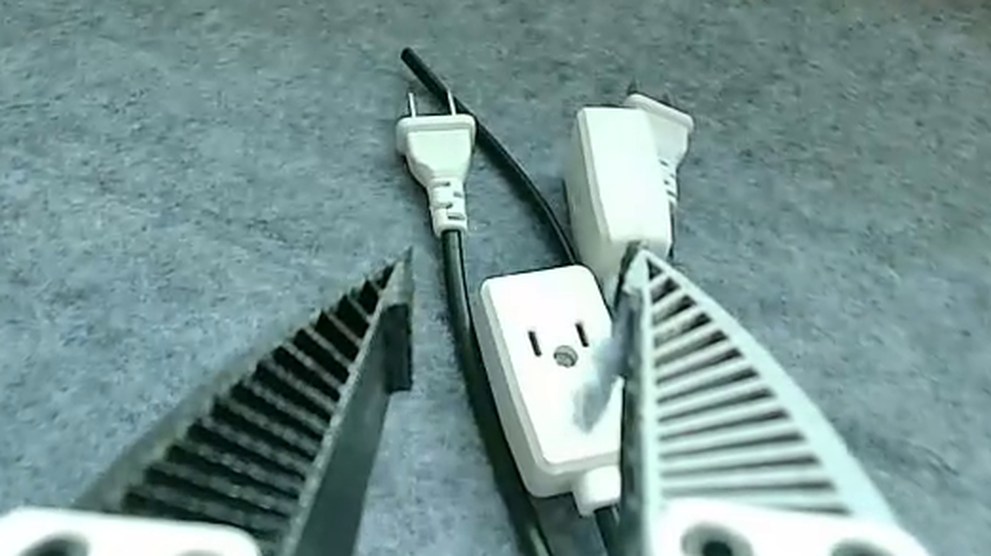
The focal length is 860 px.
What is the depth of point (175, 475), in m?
0.09
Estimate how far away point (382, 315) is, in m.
0.12
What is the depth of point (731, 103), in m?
0.28
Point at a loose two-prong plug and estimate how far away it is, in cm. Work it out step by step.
Position in the image: (437, 154)
Opposite edges: (409, 164), (469, 164)
Size in pixels = 469 − 409 = 60 px
Actual size ≈ 1.7 cm
Depth = focal length × actual size ÷ size in pixels = 860 × 1.7 ÷ 60 = 24.4 cm
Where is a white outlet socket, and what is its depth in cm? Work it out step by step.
Position in the image: (547, 372)
Opposite edges: (532, 271), (569, 490)
Size in pixels = √((569 − 532)² + (490 − 271)²) = 222 px
Actual size ≈ 4.9 cm
Depth = focal length × actual size ÷ size in pixels = 860 × 4.9 ÷ 222 = 19.0 cm
